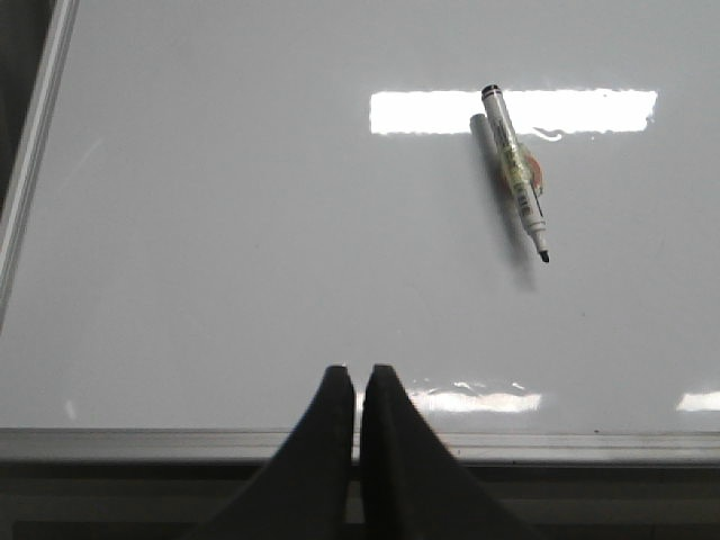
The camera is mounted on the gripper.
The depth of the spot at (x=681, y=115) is 44.1 cm.
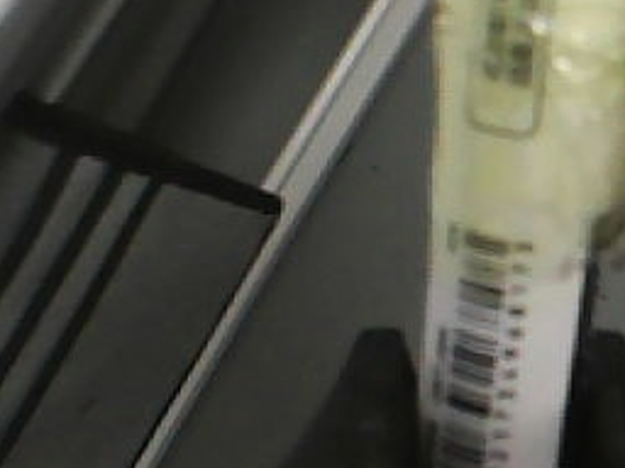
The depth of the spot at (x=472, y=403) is 10.4 cm.
